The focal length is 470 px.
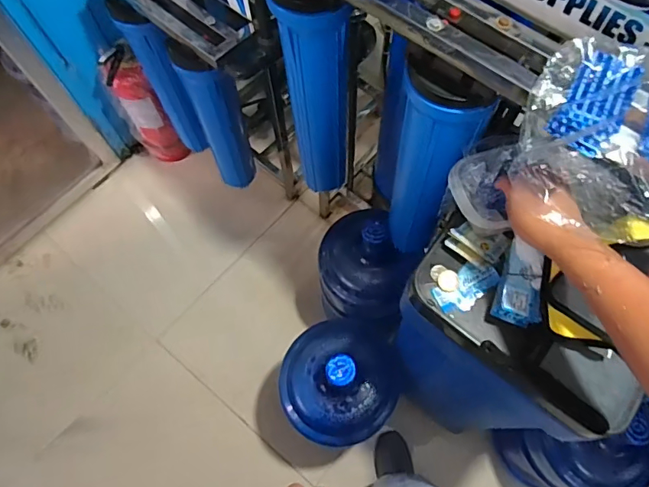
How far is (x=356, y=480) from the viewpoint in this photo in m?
1.256

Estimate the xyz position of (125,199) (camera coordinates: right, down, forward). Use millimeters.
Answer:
(-686, -161, 1705)

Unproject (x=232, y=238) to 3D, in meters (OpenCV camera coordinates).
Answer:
(-0.331, -0.024, 1.757)

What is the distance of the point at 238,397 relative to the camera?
145.7cm

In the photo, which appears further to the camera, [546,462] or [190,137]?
[190,137]

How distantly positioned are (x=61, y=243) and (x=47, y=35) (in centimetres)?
64.8

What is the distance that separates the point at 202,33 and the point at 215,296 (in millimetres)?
820

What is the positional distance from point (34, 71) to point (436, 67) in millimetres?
1106

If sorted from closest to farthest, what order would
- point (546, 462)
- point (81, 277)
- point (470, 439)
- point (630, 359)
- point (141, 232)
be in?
point (630, 359) → point (546, 462) → point (470, 439) → point (81, 277) → point (141, 232)

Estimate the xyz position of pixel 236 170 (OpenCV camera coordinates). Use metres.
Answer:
(-0.242, -0.209, 1.332)

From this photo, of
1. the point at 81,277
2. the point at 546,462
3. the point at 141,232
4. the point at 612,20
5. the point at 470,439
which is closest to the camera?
the point at 612,20

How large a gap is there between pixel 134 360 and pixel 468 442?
1.113 meters

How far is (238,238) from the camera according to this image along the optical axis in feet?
5.719

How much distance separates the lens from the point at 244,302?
150.1cm

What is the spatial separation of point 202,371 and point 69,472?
0.442 m

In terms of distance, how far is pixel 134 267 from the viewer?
1.727 meters

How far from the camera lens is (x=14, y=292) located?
1.488 m

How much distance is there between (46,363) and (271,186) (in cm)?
82.8

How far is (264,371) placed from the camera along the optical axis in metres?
1.466

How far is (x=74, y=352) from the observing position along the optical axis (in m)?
1.538

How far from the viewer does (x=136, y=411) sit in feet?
5.328

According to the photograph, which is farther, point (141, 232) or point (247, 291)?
point (141, 232)

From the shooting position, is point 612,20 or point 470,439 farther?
point 470,439
